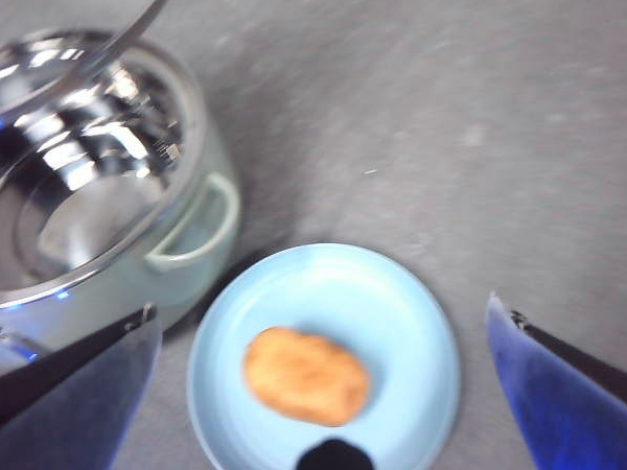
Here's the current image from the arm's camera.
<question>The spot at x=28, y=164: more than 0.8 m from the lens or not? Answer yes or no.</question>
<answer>no</answer>
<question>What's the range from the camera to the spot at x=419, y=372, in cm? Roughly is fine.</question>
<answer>~37 cm</answer>
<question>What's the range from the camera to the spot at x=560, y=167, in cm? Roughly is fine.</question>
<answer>~45 cm</answer>
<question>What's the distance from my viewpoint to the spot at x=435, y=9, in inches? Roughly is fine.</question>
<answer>~22 in</answer>
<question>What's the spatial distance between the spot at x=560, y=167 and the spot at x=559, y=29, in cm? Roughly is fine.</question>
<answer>~20 cm</answer>
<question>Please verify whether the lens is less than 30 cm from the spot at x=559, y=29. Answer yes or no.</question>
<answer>no</answer>
